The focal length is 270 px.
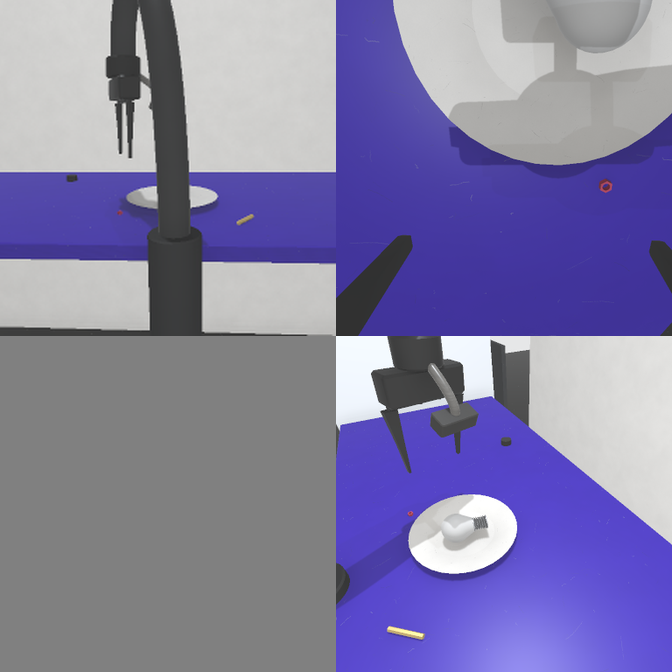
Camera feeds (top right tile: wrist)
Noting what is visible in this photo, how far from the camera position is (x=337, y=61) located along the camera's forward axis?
0.628 ft

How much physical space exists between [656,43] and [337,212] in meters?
0.280

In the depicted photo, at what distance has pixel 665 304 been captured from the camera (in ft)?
0.914

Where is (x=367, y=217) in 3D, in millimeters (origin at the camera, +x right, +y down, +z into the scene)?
(-117, 42, 243)

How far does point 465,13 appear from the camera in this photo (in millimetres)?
170

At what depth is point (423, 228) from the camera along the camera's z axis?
9.69 inches

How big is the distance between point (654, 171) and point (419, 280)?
242 mm

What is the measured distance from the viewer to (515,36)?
0.574 ft

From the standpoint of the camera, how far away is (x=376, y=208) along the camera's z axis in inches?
9.42

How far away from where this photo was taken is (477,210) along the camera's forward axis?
0.775 ft

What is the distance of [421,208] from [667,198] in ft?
0.709

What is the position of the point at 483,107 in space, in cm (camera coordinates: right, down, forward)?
(-1.4, -4.2, 18.8)

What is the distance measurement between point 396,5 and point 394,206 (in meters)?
0.151

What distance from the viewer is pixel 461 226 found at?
244mm

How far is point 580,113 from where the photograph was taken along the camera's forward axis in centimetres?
19.0

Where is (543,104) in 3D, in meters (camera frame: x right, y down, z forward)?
(0.029, -0.046, 0.192)
